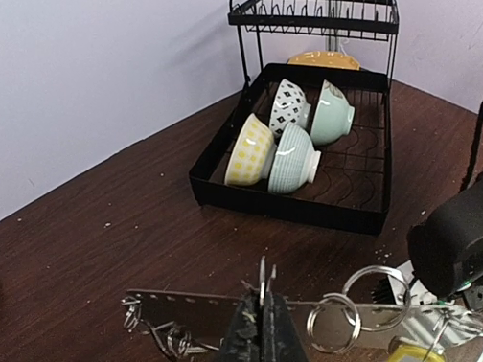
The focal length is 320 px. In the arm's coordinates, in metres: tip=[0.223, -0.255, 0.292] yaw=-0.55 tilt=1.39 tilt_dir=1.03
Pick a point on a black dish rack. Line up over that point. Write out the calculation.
Black dish rack: at (351, 196)
Spot straight below the gripper: below the image
Gap right in the image ≈ 0.118 m
Gap up in the image ≈ 0.302 m
Image right, in the arm's axes = (cos(yaw), sin(yaw)) = (cos(-0.55), sin(-0.55)) = (0.853, -0.523)
Image up, in the arm's axes = (-sin(yaw), cos(yaw)) = (0.523, 0.853)
Move = gap right × image right + gap up × image up = 0.118 × (0.853, -0.523) + 0.302 × (0.523, 0.853) = (0.259, 0.196) m
New position = tip + move = (0.223, -0.255) + (0.259, 0.196) = (0.482, -0.059) m
Length of the move = √(0.259² + 0.196²) = 0.325 m
Lined up already (within 0.02 m)? 0.325 ≥ 0.02, so no
